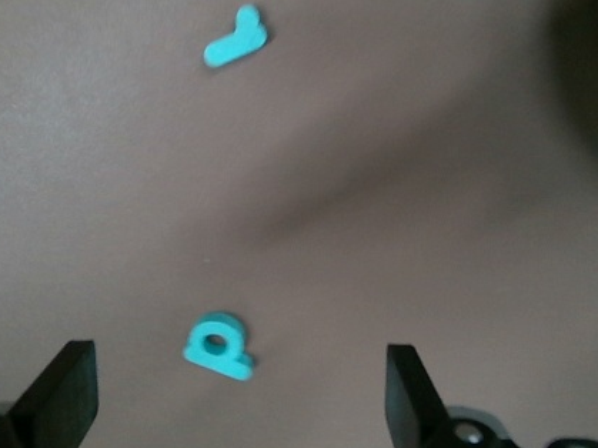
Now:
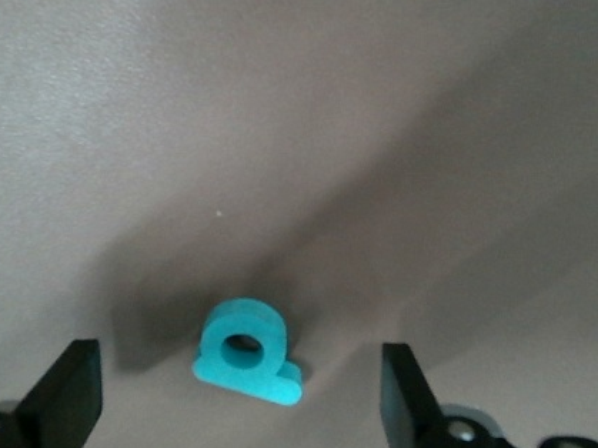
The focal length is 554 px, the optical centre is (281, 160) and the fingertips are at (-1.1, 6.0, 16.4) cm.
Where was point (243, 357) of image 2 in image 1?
[215, 348]
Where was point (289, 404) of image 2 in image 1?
[244, 380]
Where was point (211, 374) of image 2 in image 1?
[195, 357]
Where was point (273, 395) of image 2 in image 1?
[233, 374]
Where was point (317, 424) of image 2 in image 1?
[261, 394]
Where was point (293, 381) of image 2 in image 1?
[247, 366]
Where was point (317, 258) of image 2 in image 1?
[265, 290]
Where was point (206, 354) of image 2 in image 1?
[192, 345]
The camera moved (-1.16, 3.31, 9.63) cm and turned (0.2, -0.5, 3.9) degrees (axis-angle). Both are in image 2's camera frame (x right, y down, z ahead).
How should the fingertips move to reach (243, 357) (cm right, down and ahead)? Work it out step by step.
In image 1: (215, 348)
Lens distortion: small, but there's too little parallax to triangulate reliably
Estimated depth ≈ 15.5 cm
Right of the camera = (x - centre x) · depth / focal length = (243 - 281) · 15.5 / 554 = -1.1 cm
Down from the camera = (y - centre y) · depth / focal length = (357 - 160) · 15.5 / 554 = 5.5 cm
From the fingertips = (right, down, depth) - fingertips = (-1.1, 5.5, 15.5) - (-1.1, 6.0, 16.4) = (0.0, -0.5, -0.9) cm
Between the fingers? yes
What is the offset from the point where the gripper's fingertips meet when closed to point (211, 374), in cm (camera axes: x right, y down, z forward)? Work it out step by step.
In image 1: (195, 357)
Lens distortion: small, but there's too little parallax to triangulate reliably
Estimated depth ≈ 15.1 cm
Right of the camera = (x - centre x) · depth / focal length = (211 - 281) · 15.1 / 554 = -1.9 cm
Down from the camera = (y - centre y) · depth / focal length = (374 - 160) · 15.1 / 554 = 5.8 cm
From the fingertips = (right, down, depth) - fingertips = (-1.9, 5.8, 15.1) - (-1.1, 6.0, 16.4) = (-0.8, -0.2, -1.3) cm
Between the fingers? yes
